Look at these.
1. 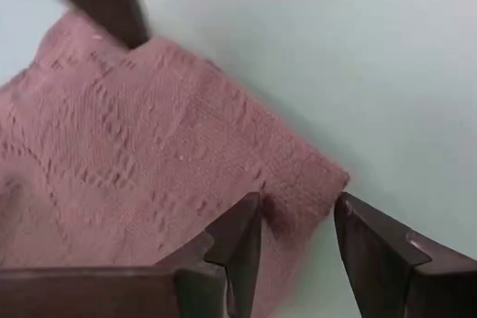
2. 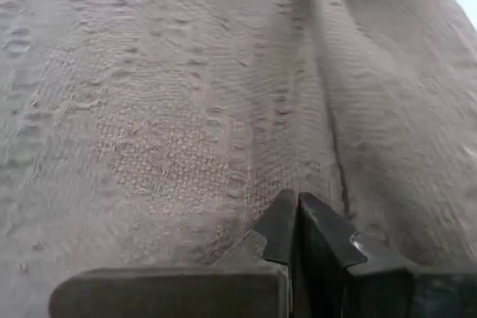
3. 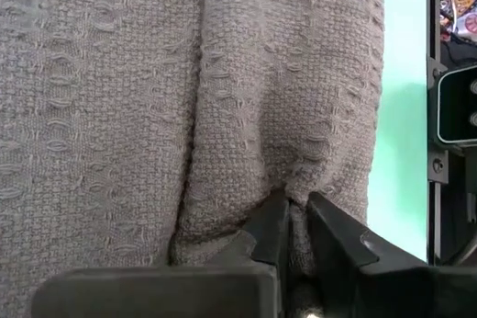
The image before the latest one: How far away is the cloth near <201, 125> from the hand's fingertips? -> 1.9 inches
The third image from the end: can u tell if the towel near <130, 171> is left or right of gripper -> left
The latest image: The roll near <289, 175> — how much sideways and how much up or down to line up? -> 0.1 inches to the left, 0.5 inches up
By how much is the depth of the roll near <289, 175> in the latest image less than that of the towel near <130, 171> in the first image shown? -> 1.2 inches
